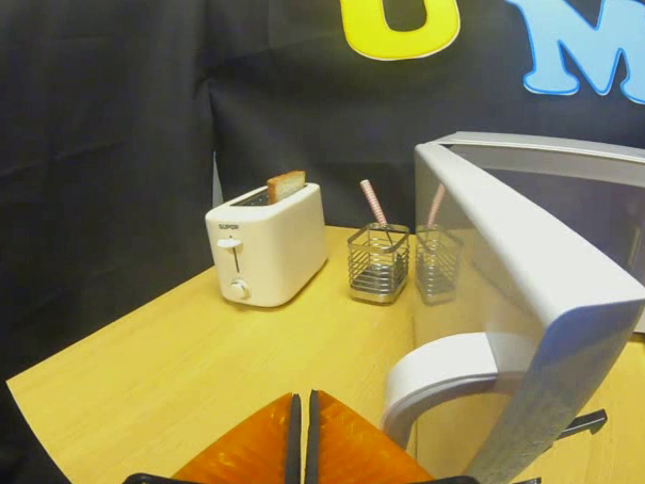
(1) distance from camera to pixel <478, 51>?
A: 0.311 metres B: 0.550 metres
Solution: B
(2) Is pixel <142, 359> more remote from the camera than pixel <528, 474>?
A: Yes B: No
Solution: A
(3) How far does the camera sit from pixel <387, 150>?
A: 0.736 metres B: 1.270 metres
Solution: A
(4) In this picture, how far from the camera is pixel <92, 198>?
A: 0.425 metres B: 1.130 metres C: 0.693 metres
Solution: C
(5) Which is closer to where the photo was taken from, pixel <163, 53> or pixel <97, 341>?
A: pixel <97, 341> B: pixel <163, 53>
Solution: A
